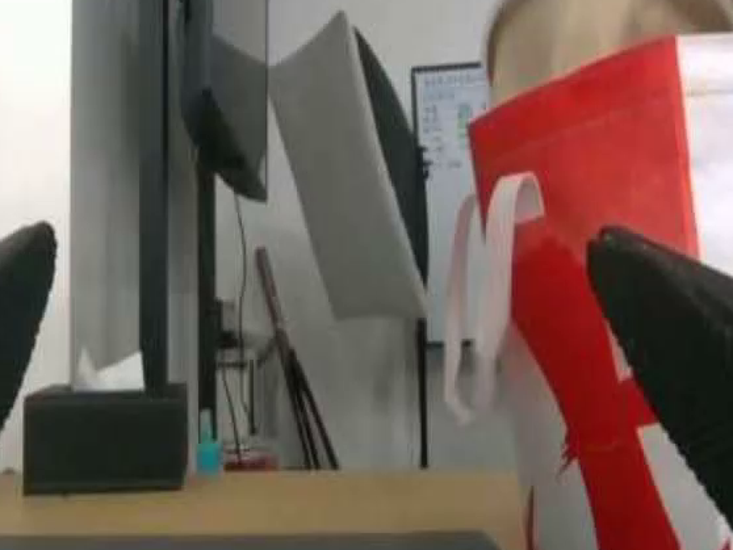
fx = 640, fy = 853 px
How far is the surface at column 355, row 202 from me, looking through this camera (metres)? The surface at column 355, row 202 sits about 1.914 metres away.
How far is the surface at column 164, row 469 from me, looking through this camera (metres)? The surface at column 164, row 469 sits about 0.808 metres away.
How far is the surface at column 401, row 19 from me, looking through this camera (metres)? The surface at column 401, row 19 sits about 3.055 metres away.
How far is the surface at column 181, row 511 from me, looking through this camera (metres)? The surface at column 181, row 511 sits about 0.733 metres away.
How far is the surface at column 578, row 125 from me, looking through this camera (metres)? The surface at column 578, row 125 sits about 0.402 metres away.
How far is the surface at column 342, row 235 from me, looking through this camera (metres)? The surface at column 342, row 235 sits about 2.039 metres away.
